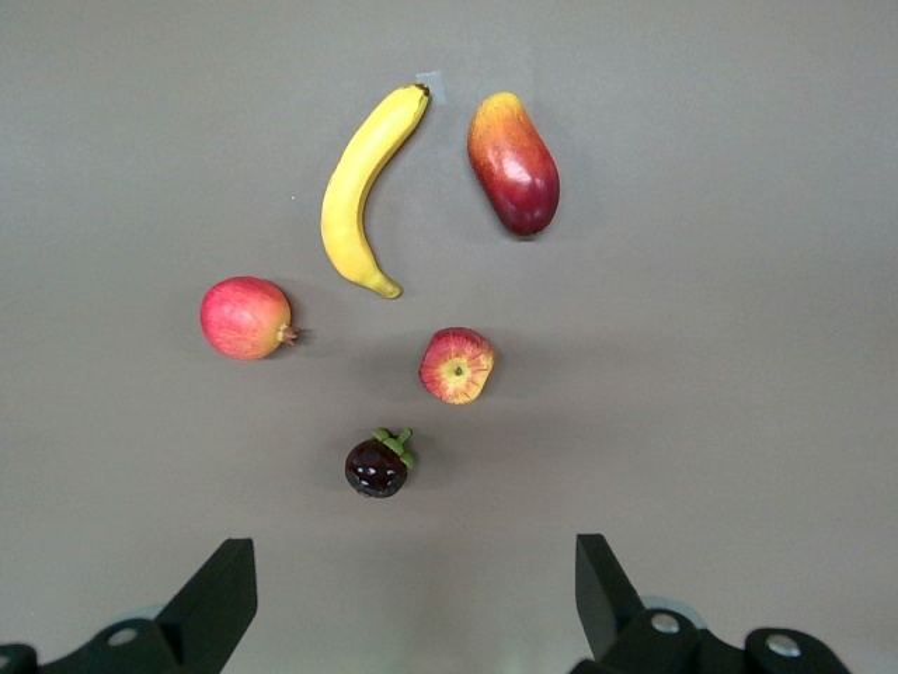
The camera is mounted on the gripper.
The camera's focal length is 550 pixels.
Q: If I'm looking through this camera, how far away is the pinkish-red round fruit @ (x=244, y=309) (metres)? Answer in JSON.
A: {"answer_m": 0.474}
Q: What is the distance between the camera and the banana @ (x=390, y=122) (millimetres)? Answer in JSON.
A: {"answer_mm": 466}
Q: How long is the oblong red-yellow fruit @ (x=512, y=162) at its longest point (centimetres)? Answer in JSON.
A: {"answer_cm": 11.6}
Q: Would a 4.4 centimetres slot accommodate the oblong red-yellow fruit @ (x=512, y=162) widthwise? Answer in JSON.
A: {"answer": false}
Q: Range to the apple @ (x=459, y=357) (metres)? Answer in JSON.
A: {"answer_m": 0.481}
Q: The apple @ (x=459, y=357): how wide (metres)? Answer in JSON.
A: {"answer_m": 0.059}
